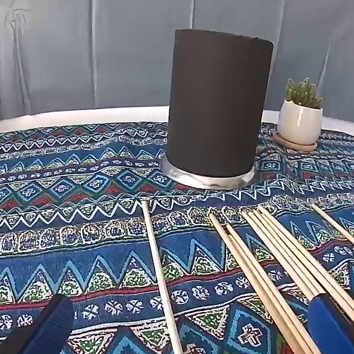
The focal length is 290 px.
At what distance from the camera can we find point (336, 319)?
0.077 m

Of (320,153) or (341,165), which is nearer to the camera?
(341,165)

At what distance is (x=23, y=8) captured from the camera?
458 millimetres

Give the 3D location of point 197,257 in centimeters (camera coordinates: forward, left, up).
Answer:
(21.0, -1.5, -5.9)

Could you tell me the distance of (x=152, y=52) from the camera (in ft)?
1.859

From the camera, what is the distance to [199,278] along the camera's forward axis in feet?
0.630

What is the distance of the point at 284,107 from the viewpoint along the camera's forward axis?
0.472 m

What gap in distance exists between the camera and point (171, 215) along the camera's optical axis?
25.6cm

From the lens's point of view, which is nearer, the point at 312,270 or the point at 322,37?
the point at 312,270

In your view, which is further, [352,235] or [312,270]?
[352,235]

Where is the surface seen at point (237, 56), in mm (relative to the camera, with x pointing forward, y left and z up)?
(258, -56, 117)

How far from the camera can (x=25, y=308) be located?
0.153 meters

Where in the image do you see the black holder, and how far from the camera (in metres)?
(218, 106), 0.281 metres

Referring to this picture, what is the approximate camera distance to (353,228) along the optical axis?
0.852ft

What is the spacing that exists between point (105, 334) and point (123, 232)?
3.84 inches

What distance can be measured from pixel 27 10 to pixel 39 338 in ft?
2.008

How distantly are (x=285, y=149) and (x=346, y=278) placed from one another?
30.1 centimetres

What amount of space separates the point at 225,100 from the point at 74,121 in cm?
41.6
